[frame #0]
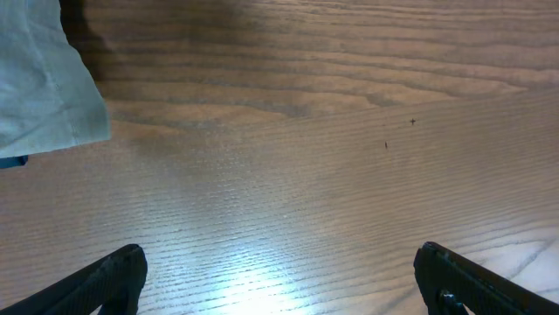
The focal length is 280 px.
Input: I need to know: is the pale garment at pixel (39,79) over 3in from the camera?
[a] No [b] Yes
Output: [b]
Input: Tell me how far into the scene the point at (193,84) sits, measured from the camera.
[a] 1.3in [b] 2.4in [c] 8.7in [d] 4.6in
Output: [c]
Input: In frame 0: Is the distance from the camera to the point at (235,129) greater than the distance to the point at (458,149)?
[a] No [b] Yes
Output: [a]
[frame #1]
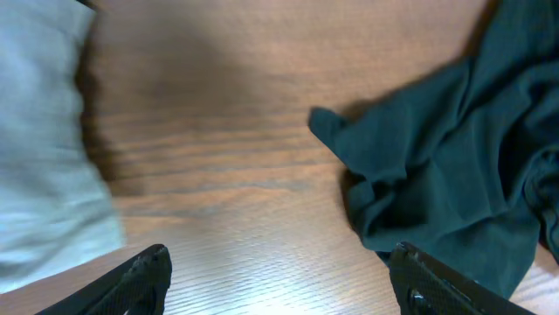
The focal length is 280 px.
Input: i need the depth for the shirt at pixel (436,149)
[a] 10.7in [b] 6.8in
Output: [a]
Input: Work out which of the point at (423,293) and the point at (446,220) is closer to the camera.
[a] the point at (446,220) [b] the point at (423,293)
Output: [b]
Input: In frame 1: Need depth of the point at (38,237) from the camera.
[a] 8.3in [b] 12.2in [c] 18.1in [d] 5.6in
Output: [d]
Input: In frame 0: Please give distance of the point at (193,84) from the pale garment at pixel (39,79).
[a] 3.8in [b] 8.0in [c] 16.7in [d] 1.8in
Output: [a]
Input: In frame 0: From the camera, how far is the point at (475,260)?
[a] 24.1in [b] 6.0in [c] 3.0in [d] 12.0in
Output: [d]
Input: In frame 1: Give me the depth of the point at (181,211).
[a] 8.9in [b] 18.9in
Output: [a]
